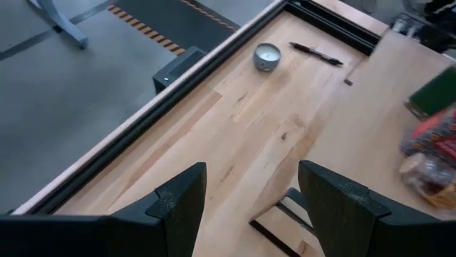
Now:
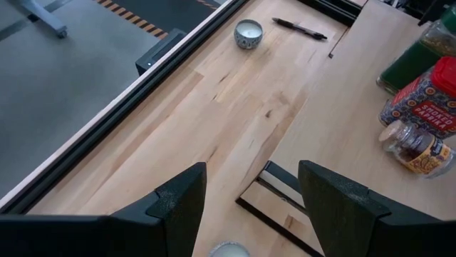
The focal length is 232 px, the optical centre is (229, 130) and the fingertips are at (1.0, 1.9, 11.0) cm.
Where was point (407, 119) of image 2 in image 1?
[430, 152]
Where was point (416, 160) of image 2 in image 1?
[439, 195]
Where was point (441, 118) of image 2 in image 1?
out of view
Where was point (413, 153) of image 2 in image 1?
[436, 188]
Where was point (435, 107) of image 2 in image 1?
out of view
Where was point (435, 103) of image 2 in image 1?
out of view
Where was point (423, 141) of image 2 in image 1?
[446, 176]
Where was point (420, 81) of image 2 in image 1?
[442, 116]
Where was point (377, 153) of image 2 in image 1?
[397, 185]
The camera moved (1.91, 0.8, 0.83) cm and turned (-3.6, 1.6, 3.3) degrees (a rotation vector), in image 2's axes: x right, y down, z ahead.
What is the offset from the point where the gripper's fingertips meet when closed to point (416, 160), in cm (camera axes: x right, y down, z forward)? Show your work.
In image 1: (439, 195)
Lens distortion: small
With the camera's turn undone = (439, 195) rotated by (3.6, -1.6, -3.3) degrees = (428, 167)
Disparity in x = 428 − 416 = 12 px
Pixels from centre = 428 − 229 = 199 px
Depth = (focal length × move right − pixels from centre × move ahead) ÷ disparity = (232 × 1.91 − 199 × 0.83) ÷ 12 = (443.12 − 165.17) ÷ 12 = 277.95 ÷ 12 = 23.2 cm
Right of the camera ≈ 19.0 cm
Down from the camera ≈ 3.0 cm
Offset = (right, down, depth) − fingertips = (19.0, 3.0, 23.2) − (1.0, 1.9, 11.0) = (18.0, 1.1, 12.2) cm
Would the fingertips close on that exact spot? no
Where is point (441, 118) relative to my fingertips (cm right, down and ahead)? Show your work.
In image 1: out of view, so can't triangulate
Depth by eye ≈ 23.5 cm
Right of the camera ≈ 21.8 cm
Down from the camera ≈ -1.2 cm
Offset = (right, down, depth) − fingertips = (21.8, -1.2, 23.5) − (1.0, 1.9, 11.0) = (20.8, -3.1, 12.5) cm
Would the fingertips close on that exact spot? no
